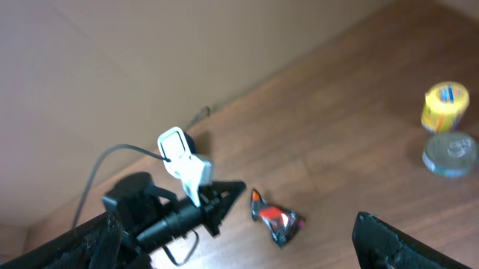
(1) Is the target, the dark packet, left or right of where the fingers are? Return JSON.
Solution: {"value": "right"}
